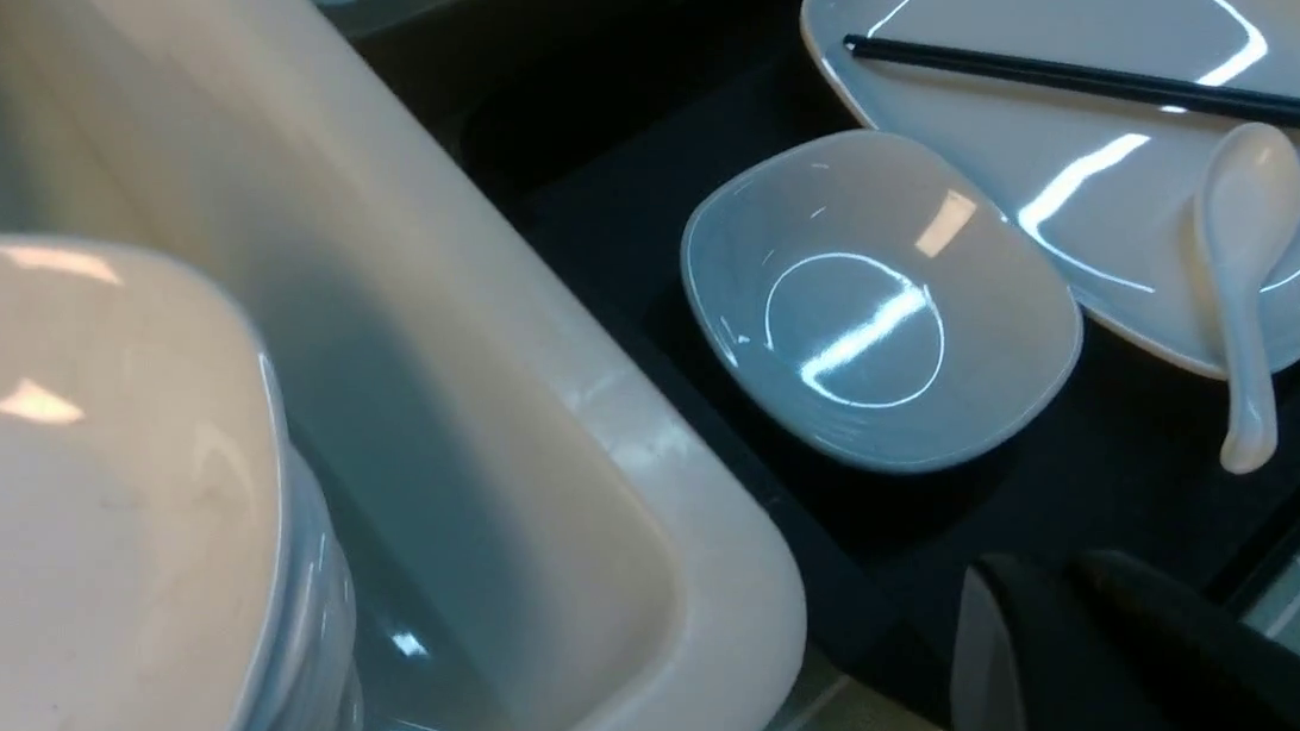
Does the dish seen at (885, 310) measure less than 56 mm from side to side? Answer yes or no. Answer: no
How far off is the dish seen at (885, 310) from whoever took this picture? Tell me briefly. Answer: Around 395 mm.
